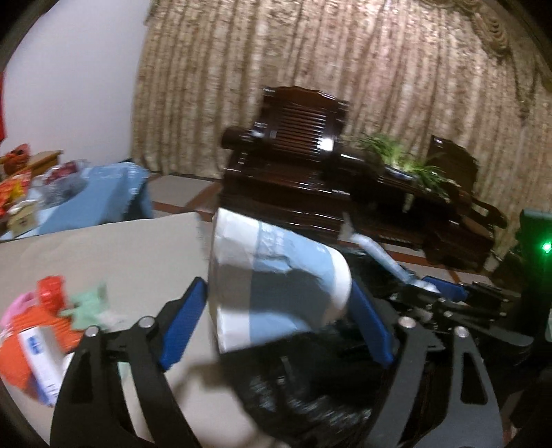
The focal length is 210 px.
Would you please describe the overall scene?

A black gripper reaches over a light-coloured table in a room, with a pale, blurry object close to the camera and a black plastic-like bag or liner beneath it. Colourful packages are gathered on the left, and a blue-covered surface holds more items behind them. Dark wooden furniture, a green plant and patterned curtains fill the background.

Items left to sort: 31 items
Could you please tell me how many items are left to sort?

There are 31 items left to sort.

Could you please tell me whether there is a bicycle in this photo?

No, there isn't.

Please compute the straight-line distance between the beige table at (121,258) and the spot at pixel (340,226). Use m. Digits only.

1.15

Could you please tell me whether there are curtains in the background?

Yes, there are.

